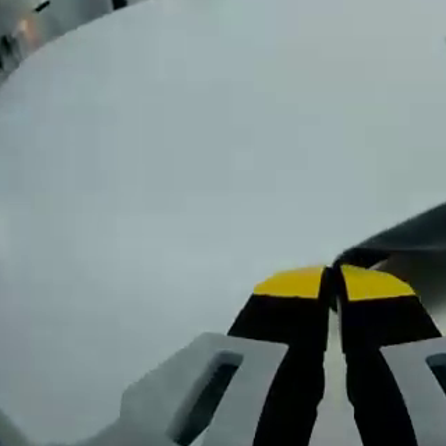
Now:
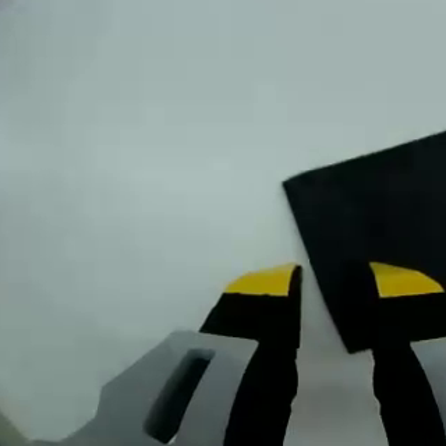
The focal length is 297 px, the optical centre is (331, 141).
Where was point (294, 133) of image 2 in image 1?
[262, 247]
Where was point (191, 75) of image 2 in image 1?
[190, 209]
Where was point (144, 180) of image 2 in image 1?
[169, 282]
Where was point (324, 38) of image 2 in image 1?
[278, 174]
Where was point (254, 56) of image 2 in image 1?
[231, 193]
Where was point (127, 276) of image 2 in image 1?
[163, 342]
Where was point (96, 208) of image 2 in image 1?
[136, 300]
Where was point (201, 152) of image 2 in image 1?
[204, 263]
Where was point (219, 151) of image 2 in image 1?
[216, 262]
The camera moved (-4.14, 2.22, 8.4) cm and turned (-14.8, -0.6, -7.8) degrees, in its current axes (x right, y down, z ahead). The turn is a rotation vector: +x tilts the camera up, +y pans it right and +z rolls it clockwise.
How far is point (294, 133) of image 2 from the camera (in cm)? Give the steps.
Match in image 1: (262, 247)
Lens distortion: too large to triangulate
Estimated depth: about 15.6 cm
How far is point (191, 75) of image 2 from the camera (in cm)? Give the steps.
Match in image 1: (190, 209)
Lens distortion: too large to triangulate
Estimated depth: about 17.5 cm
